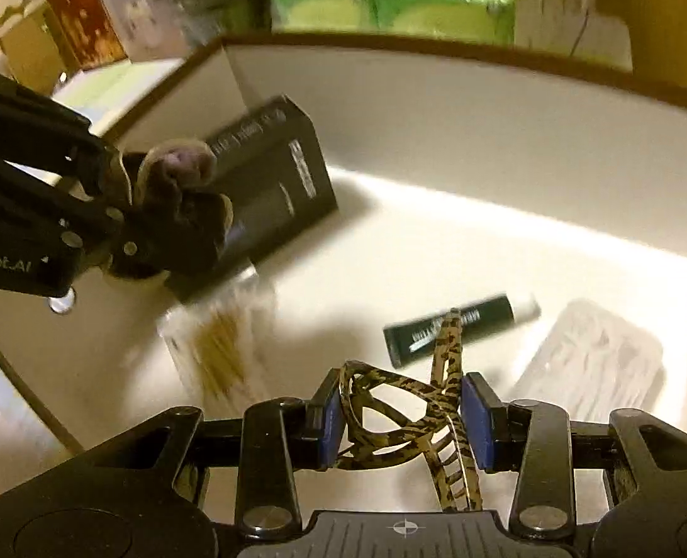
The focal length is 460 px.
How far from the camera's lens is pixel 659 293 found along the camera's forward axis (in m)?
0.224

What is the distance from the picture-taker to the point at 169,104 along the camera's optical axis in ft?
0.898

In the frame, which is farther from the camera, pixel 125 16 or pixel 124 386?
pixel 125 16

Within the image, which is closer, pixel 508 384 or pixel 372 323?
pixel 508 384

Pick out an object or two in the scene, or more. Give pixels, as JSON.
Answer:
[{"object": "scrunchie", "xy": [178, 177]}, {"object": "clear plastic case", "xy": [587, 356]}]

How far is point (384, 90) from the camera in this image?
0.849ft

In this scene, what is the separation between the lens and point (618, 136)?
0.655 feet

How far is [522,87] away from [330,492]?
220mm

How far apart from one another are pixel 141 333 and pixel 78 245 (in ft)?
0.622

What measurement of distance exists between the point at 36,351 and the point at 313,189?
20.0cm

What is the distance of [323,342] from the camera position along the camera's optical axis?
0.856 feet

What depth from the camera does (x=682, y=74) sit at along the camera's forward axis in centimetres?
42.8

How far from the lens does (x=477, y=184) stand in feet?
0.918

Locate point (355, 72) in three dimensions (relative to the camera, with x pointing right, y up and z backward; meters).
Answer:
(0.004, 0.121, -0.258)

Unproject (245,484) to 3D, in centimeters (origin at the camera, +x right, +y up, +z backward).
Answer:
(-1.6, -3.2, -6.8)

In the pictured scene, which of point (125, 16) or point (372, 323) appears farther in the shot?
point (125, 16)

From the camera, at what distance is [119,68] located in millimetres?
594

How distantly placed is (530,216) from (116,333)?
10.96 inches
